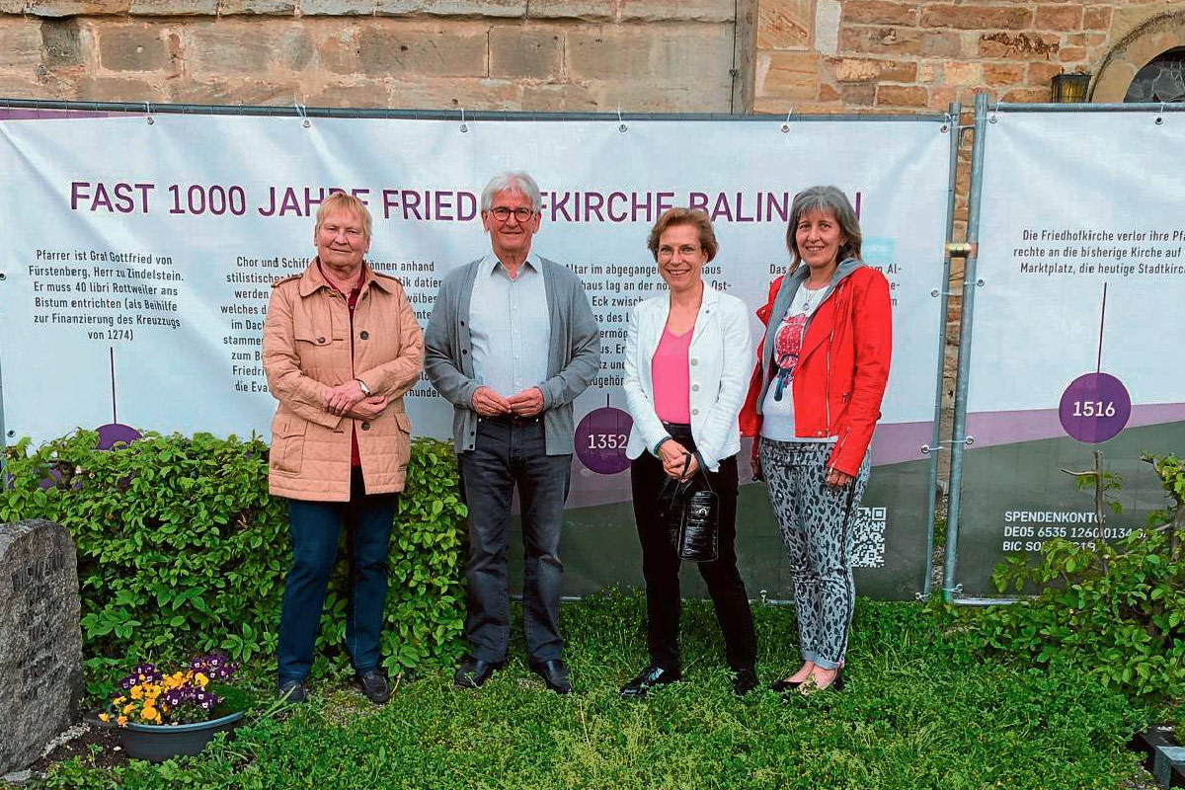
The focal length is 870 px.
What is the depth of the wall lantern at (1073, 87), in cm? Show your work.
Opposite edges: (1050, 87), (1089, 87)
Real size ≈ 27.1 cm
Apparent size = 1089 - 1050 = 39 px
Distance from the camera = focal length × real size / apparent size = 870 × 27.1 / 39 = 604.5 cm
